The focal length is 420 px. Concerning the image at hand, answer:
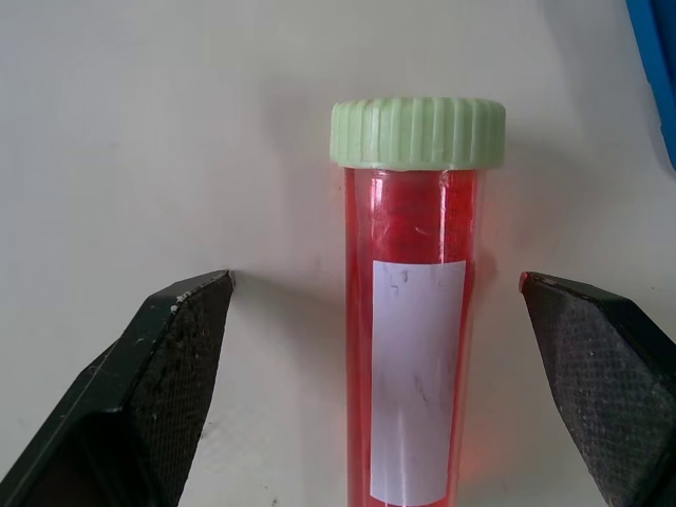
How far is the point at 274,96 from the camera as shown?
9.2 cm

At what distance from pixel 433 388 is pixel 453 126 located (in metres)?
0.051

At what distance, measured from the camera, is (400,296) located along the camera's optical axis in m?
0.082

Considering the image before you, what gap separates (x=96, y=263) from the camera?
0.094 m

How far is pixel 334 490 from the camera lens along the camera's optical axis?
115 mm

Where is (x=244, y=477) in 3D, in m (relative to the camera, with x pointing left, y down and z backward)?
(0.025, 0.060, -0.111)

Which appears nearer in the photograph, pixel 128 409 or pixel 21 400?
pixel 128 409

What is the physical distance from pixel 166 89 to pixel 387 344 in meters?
0.072

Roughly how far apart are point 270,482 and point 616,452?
8.3cm

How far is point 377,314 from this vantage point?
0.279ft

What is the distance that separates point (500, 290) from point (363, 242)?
4.0 centimetres

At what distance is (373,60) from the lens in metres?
0.093

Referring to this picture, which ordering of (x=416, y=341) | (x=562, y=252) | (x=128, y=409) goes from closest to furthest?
(x=128, y=409) → (x=416, y=341) → (x=562, y=252)

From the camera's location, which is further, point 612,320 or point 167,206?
point 167,206

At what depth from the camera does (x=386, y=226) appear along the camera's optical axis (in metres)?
0.082

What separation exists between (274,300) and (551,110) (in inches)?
3.16

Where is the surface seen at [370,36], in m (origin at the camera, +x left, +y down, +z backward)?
(-0.007, -0.049, -0.091)

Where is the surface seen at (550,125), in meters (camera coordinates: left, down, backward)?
(-0.050, -0.031, -0.098)

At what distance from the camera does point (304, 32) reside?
90 mm

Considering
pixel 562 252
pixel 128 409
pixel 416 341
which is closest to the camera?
pixel 128 409

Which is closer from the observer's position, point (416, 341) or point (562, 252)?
point (416, 341)

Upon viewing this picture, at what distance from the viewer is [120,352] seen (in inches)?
2.43
